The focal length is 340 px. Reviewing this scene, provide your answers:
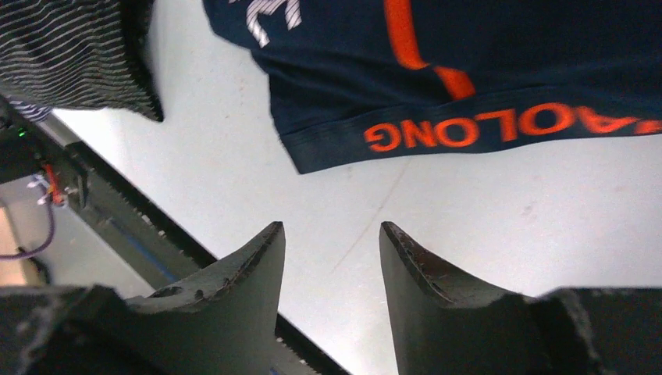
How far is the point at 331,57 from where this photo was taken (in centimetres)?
17.2

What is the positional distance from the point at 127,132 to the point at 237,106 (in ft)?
0.53

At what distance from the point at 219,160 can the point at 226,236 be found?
81 mm

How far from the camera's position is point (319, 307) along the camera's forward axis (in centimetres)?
29.7

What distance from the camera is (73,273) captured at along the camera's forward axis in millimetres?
609

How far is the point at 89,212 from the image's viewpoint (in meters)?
0.45

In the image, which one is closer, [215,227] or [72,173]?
[215,227]

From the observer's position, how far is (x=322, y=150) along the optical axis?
21.4 cm

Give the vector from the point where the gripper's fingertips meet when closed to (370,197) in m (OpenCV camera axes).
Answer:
(0.025, -0.012, 0.074)

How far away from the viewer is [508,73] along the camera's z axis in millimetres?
136

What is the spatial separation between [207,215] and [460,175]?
24.0 centimetres

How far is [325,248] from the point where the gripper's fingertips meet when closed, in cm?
11.8

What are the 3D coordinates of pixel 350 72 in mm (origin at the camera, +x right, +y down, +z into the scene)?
(9, -60, 173)

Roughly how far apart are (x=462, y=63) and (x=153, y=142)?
0.29 m

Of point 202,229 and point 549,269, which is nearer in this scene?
point 549,269

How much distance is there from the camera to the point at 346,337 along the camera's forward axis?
0.973 feet

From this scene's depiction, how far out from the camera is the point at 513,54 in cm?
13.1

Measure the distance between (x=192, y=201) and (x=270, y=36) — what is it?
8.11 inches

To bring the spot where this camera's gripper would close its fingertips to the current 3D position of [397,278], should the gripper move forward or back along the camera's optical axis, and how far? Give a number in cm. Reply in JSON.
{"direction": "back", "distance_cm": 4.2}

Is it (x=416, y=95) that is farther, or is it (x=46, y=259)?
(x=46, y=259)

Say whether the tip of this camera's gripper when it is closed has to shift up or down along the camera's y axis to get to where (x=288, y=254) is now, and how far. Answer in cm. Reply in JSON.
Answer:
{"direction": "down", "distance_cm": 3.9}

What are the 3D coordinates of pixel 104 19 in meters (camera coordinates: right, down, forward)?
(-0.161, -0.119, 0.234)

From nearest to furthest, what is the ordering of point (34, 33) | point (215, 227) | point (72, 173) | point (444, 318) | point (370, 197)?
point (444, 318) → point (370, 197) → point (34, 33) → point (215, 227) → point (72, 173)

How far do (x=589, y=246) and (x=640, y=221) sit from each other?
0.078 feet

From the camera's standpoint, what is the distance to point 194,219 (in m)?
0.34

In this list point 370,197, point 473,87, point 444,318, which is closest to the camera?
point 444,318

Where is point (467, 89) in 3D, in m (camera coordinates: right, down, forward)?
(0.061, -0.046, 0.153)
